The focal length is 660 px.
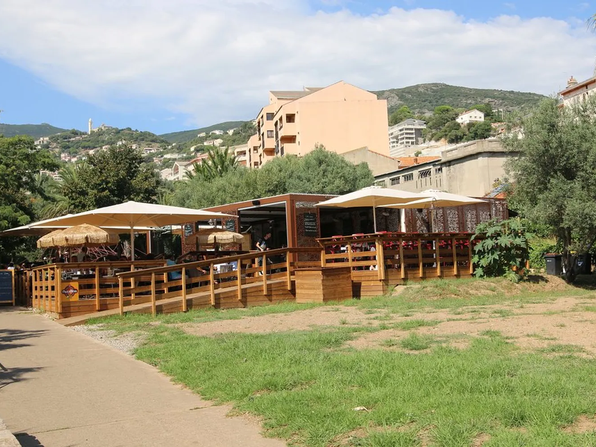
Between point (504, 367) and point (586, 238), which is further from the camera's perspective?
point (586, 238)

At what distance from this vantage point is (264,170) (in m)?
40.2

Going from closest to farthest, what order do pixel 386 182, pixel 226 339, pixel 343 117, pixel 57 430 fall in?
pixel 57 430 < pixel 226 339 < pixel 386 182 < pixel 343 117

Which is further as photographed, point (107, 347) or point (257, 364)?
point (107, 347)

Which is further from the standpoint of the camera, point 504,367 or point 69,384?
point 69,384

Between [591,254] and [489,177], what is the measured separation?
17.9 meters

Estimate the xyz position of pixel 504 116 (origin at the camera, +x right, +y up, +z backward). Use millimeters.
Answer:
(6114, 3170, -19448)

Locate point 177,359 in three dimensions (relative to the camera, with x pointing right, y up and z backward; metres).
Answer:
(-1.49, -1.67, -8.16)

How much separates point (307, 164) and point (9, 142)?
2010 centimetres

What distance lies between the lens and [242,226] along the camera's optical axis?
24.6 meters

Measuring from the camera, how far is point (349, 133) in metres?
60.6

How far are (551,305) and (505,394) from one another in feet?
25.2

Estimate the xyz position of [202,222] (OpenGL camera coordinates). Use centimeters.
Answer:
(-338, 2, -2351)

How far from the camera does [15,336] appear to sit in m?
11.4

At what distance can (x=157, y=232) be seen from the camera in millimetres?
28542

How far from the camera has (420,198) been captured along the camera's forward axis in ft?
61.6

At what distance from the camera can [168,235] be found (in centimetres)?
2841

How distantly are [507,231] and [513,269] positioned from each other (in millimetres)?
1087

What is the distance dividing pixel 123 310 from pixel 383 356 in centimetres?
764

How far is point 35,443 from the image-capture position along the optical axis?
5187mm

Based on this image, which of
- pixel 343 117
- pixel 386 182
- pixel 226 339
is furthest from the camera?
pixel 343 117

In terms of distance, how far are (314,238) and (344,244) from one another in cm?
222

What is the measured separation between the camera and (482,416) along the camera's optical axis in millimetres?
4834
